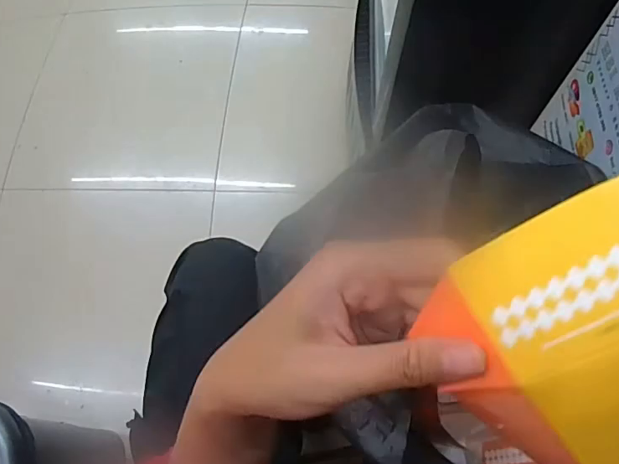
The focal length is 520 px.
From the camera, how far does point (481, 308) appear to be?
165 mm

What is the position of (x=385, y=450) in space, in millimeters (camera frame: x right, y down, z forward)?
(42, 134, 297)

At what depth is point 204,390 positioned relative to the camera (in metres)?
0.222

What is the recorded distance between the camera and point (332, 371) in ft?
0.601

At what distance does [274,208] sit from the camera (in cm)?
118.4

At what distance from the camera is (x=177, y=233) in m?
1.154

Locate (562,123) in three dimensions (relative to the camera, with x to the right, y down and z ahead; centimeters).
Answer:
(31.0, -13.7, 57.7)

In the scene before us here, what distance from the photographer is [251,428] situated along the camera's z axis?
0.235m

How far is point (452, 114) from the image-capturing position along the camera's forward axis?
53.4 cm

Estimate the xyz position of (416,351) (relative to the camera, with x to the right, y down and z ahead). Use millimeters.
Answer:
(36, 41, 172)

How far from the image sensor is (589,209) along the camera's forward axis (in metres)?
0.138

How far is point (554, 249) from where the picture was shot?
0.145 meters
